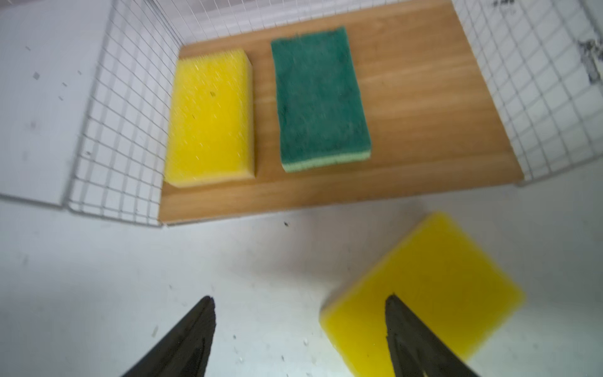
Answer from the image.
> Scrolling through this picture from its upper end, which of the green sponge at (319,97) or the loose yellow sponge at (433,280) do you come across first?
The green sponge
> If I want to set a napkin beside the loose yellow sponge at (433,280) on the side facing the green sponge at (319,97), which side of the loose yellow sponge at (433,280) is that in the image, left or right?
Left
> A hand sweeping in sideways from the right side of the frame would come level with which one first, the green sponge at (319,97) or the loose yellow sponge at (433,280)?
The loose yellow sponge
> When handing tools across in bottom-to-top image order, which of the loose yellow sponge at (433,280) or the green sponge at (319,97) passes over last?
The green sponge
